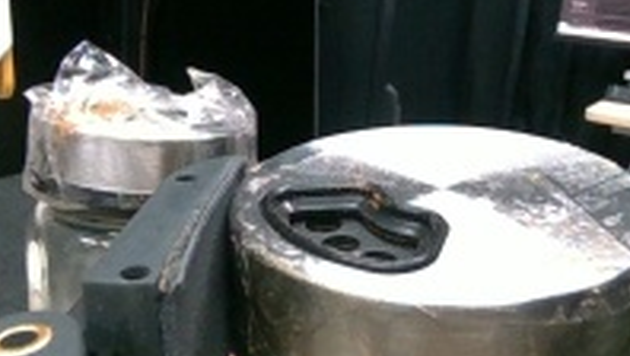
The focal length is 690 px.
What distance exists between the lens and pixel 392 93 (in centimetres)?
159.3

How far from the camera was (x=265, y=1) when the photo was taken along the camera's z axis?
1.428 m

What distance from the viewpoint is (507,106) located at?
2064 mm

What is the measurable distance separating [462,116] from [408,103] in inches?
18.17

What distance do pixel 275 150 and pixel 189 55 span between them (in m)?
0.279

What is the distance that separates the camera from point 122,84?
17.0 cm

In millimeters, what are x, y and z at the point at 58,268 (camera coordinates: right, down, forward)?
(-61, 22, 174)

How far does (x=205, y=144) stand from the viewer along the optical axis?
0.164 m

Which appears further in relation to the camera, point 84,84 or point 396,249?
point 84,84

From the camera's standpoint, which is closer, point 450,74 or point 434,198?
point 434,198

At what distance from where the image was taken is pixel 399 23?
1573mm

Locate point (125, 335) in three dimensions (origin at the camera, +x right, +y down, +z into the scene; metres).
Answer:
(-0.018, 0.015, 0.068)

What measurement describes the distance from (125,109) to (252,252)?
104 mm

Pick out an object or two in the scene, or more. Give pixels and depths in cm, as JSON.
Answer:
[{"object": "silver shaker lid", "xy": [450, 239], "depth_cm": 6.8}, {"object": "wrapped lid", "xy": [125, 160], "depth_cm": 15.9}]

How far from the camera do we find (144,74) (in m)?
1.537

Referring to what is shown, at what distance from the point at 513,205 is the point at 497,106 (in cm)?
208.8

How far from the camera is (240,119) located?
0.170 meters

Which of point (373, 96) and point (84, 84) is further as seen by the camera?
point (373, 96)
